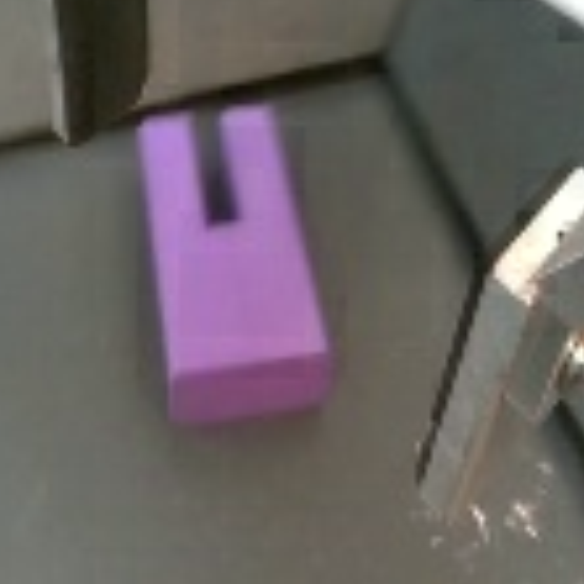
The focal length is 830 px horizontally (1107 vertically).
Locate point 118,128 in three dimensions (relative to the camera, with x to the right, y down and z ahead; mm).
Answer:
(-75, -52, 355)

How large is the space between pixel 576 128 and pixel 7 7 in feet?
0.72

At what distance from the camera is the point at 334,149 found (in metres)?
0.36

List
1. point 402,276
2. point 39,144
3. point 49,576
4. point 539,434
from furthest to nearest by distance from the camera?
point 39,144
point 402,276
point 539,434
point 49,576

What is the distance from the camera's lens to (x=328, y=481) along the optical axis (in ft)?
0.87

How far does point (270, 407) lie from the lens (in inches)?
10.95

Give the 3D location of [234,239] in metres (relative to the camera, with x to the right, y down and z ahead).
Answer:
(-0.021, -0.013, 0.295)

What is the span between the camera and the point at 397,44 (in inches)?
15.04

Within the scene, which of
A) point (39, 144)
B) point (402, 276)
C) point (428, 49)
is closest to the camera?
point (402, 276)

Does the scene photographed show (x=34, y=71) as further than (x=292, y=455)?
Yes

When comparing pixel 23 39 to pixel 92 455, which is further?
pixel 23 39

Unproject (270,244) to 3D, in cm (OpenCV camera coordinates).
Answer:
(-0.8, -1.2, 29.5)

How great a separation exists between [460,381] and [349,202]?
0.22 metres

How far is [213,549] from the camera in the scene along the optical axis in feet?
0.81

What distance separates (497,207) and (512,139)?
2.1 cm

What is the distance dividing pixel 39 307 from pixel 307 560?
12.3 cm

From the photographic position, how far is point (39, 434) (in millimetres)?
266

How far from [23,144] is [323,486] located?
17.4cm

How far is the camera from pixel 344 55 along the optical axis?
378 millimetres

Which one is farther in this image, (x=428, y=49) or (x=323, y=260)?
(x=428, y=49)

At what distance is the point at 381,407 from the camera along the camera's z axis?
0.28 m

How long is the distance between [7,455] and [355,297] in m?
0.13

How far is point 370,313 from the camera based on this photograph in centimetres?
30.9
